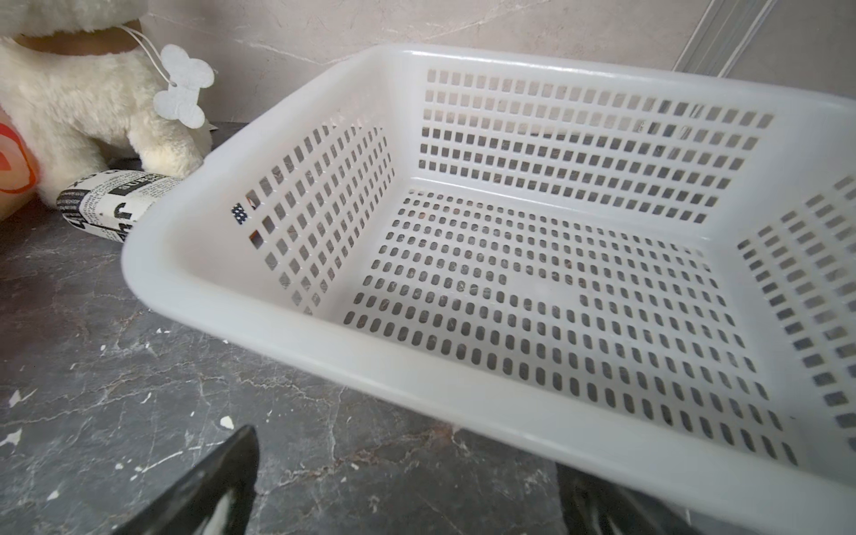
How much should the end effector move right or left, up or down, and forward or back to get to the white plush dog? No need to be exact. 26 centimeters left; 9 centimeters up; 19 centimeters forward
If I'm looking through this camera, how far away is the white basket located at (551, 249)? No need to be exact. ~23 centimeters
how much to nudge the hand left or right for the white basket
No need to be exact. 11 centimeters right
